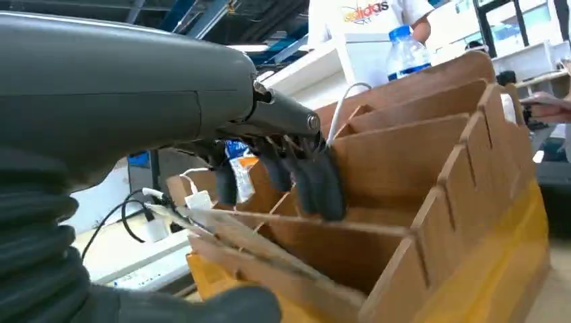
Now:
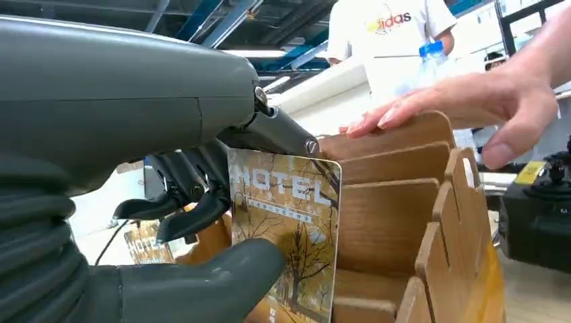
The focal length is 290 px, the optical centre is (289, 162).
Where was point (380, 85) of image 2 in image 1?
[353, 70]
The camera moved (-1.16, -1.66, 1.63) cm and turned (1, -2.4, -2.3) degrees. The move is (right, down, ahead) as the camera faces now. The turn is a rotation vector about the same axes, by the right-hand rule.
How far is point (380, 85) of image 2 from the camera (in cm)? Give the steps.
In image 1: (353, 70)
Lens distortion: small
With the camera's turn undone = (353, 70) rotated by (-1, 2.4, 2.3) degrees = (369, 78)
Parallax in x = 369 - 380 = -11 px
Pixels from centre = 369 - 289 = 80 px
Depth = (focal length * move right - pixels from centre * move ahead) / parallax = (290 * (-1.16) - 80 * 1.63) / (-11) = (-336.4 - 130.4) / (-11) = -466.8 / (-11) = 42.4 cm
